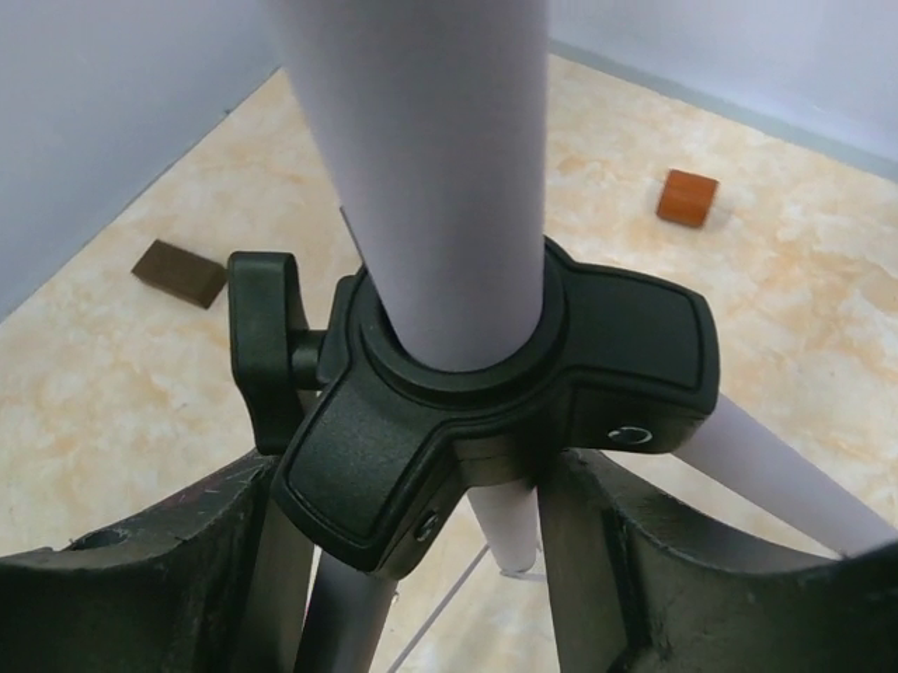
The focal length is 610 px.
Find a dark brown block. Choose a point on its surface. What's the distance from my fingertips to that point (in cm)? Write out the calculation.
Where the fingertips would meet: pixel (430, 424), depth ≈ 14.9 cm
Dark brown block: pixel (184, 274), depth ≈ 39.7 cm
Forward = object depth − fingertip depth = 39.7 − 14.9 = 24.8 cm
Right of the fingertips ≈ -16.8 cm
Down from the fingertips ≈ -6.4 cm
Total distance = √(forward² + right² + down²) = √(24.8² + (-16.8)² + (-6.4)²) = 30.6 cm
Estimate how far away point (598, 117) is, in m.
0.43
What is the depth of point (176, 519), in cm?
8.2
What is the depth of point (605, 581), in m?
0.09
